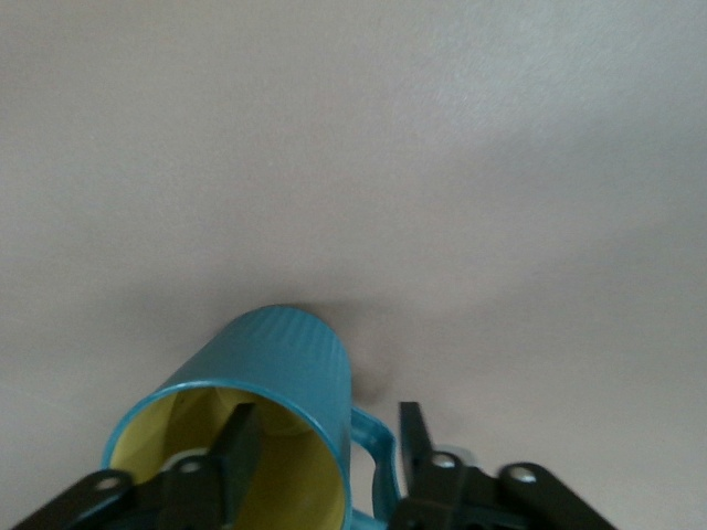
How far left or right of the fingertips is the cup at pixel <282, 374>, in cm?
1.4 cm left

